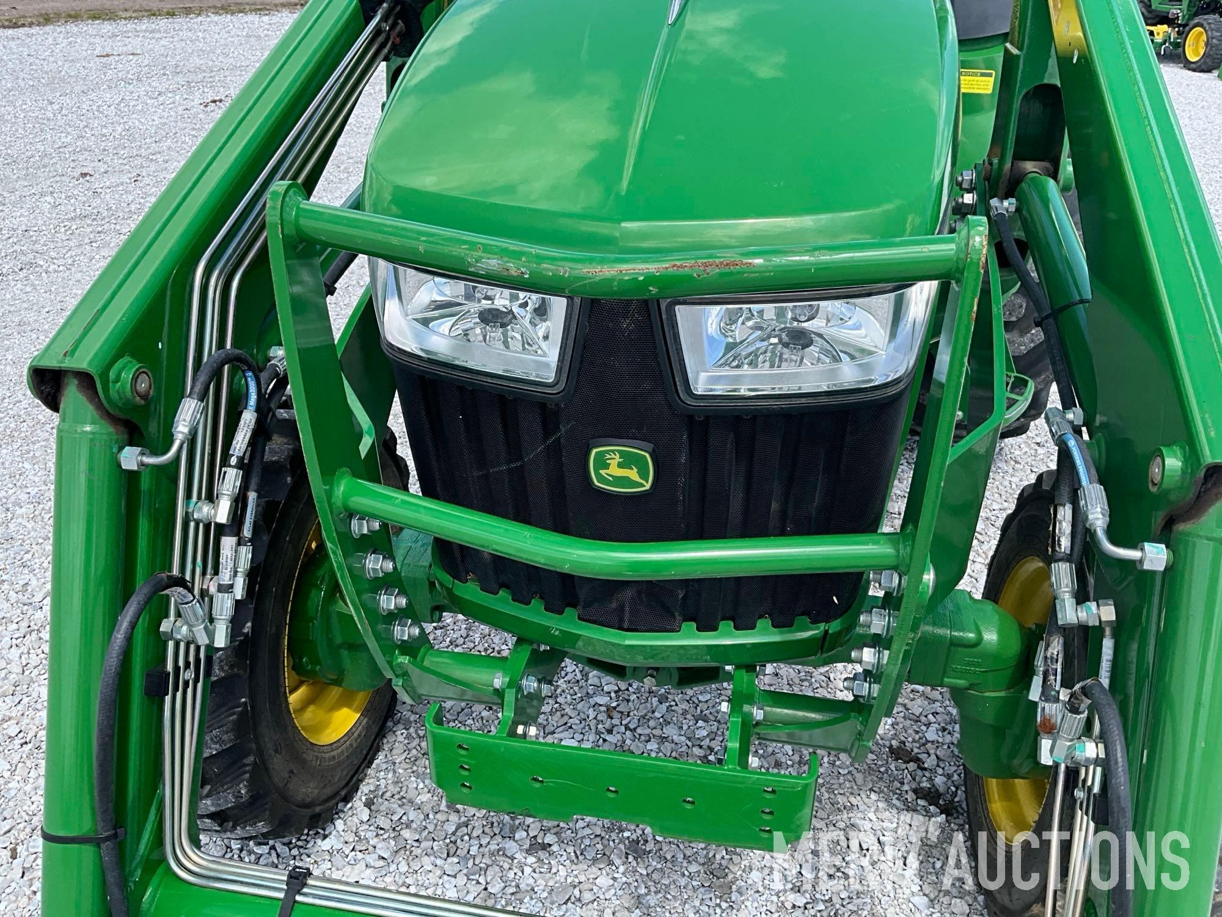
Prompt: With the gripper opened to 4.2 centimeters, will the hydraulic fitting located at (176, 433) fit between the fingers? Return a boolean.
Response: true

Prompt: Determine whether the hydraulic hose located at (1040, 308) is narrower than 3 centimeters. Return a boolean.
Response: true

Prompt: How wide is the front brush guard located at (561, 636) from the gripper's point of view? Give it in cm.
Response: ~66 centimeters

